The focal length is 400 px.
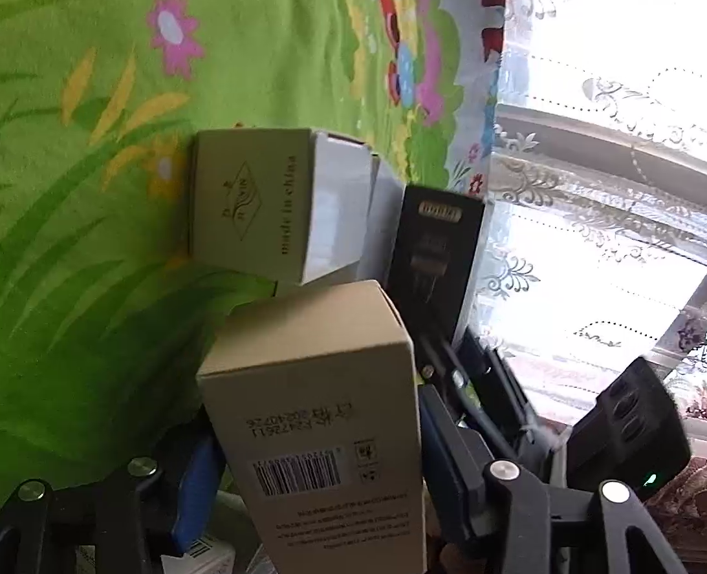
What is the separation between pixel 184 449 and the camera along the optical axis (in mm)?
82

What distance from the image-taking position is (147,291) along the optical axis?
0.335 feet

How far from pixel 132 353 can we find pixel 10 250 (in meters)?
0.050

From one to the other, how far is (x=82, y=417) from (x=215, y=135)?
88mm

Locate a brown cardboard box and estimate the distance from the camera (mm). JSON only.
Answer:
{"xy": [323, 422], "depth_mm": 90}

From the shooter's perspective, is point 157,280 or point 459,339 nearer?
point 157,280

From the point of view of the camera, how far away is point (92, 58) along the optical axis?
0.212 feet

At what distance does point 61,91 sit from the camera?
6.1 centimetres

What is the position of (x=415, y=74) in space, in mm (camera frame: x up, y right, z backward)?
(174, 54, -292)

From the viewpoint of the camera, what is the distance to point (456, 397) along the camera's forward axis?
0.158m

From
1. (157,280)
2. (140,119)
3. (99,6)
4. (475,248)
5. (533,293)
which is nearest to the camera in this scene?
(99,6)

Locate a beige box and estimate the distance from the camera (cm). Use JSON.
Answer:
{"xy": [251, 202], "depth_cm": 10.1}

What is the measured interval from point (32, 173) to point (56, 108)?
15 millimetres

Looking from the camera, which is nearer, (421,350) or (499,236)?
(421,350)

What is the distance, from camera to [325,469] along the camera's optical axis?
0.310ft

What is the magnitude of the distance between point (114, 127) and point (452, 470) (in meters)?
0.113

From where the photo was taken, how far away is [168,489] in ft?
0.227

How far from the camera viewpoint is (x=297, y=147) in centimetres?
9.2

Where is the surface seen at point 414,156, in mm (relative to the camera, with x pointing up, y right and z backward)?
(113, 55, -333)
